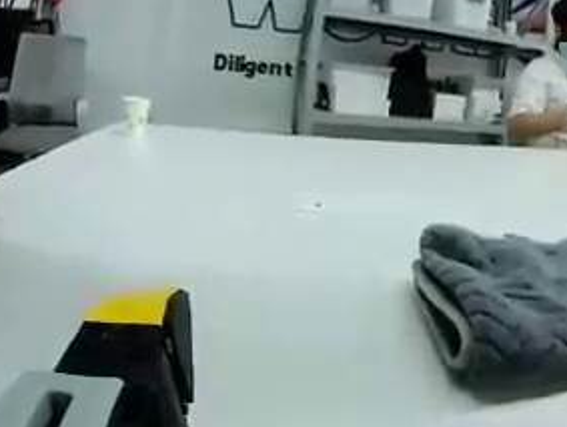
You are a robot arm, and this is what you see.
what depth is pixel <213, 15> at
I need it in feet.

8.5 ft

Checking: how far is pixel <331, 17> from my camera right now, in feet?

7.3 ft

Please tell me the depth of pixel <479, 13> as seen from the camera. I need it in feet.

6.9 ft

